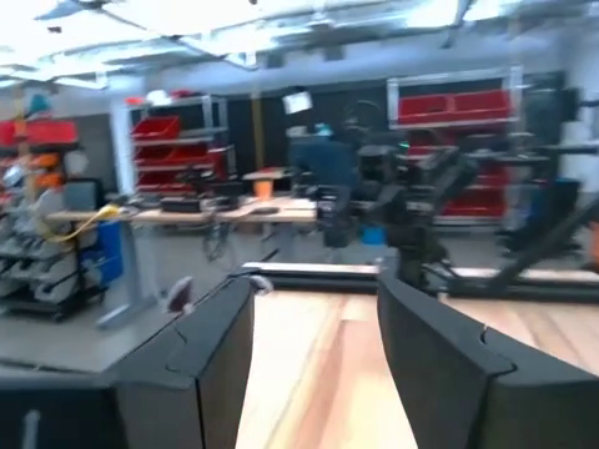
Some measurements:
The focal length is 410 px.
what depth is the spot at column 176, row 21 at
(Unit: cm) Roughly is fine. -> The depth is 374 centimetres.
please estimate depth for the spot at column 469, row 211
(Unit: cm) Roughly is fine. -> 405 centimetres.
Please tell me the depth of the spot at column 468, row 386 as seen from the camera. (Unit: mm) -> That's 65 millimetres.
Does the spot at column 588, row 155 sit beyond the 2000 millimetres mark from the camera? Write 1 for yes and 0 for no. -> 1
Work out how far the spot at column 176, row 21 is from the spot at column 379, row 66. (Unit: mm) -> Roughly 2177 millimetres in a straight line.
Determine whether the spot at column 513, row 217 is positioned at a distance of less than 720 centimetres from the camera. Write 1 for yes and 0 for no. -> 1
